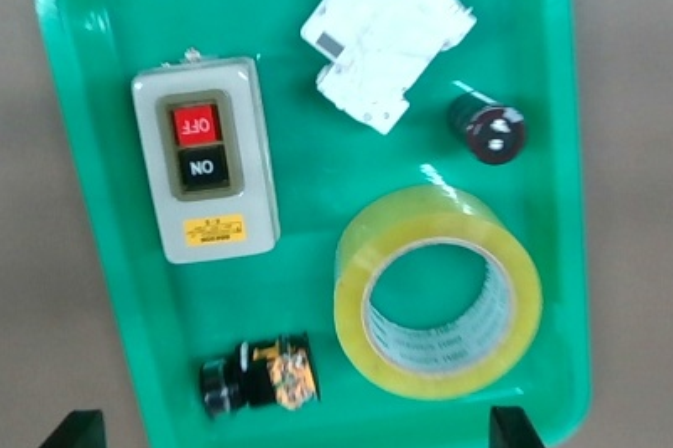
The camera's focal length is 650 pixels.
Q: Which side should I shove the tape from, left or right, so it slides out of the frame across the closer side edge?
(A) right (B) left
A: (B) left
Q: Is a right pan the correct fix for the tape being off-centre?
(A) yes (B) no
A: (A) yes
